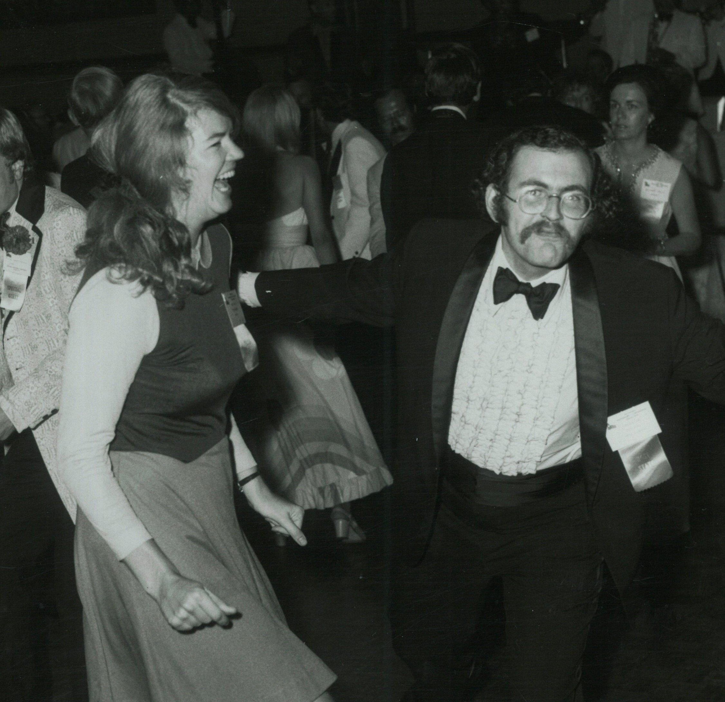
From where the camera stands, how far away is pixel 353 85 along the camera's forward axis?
632 centimetres

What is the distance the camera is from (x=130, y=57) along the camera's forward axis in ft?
27.6

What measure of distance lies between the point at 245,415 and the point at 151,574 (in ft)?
8.18

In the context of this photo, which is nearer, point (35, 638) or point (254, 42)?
point (35, 638)

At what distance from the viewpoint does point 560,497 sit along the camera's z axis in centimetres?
241

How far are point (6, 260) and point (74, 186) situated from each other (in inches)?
48.6

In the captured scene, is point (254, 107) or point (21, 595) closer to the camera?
point (21, 595)

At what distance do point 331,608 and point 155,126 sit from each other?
89.0 inches

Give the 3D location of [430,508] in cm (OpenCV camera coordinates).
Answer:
(17, 40, 240)

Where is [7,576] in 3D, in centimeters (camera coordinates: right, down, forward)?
(-116, 73, 311)

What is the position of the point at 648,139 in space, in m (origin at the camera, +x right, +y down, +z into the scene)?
(1.29, -0.96, 4.31)

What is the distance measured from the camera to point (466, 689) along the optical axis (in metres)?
2.93

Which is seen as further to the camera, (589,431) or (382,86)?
(382,86)

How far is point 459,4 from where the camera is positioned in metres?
7.31

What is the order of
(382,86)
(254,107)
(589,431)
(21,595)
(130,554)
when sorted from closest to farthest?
1. (130,554)
2. (589,431)
3. (21,595)
4. (254,107)
5. (382,86)

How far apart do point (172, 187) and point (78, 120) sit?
2.04m

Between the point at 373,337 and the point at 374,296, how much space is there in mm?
4200

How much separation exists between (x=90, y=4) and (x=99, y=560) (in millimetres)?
6735

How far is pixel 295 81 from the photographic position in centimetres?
668

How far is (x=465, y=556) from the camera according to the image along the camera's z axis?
245cm

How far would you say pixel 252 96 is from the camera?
4457 millimetres

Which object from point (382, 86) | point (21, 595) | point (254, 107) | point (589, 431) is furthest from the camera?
point (382, 86)

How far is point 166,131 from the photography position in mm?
1900
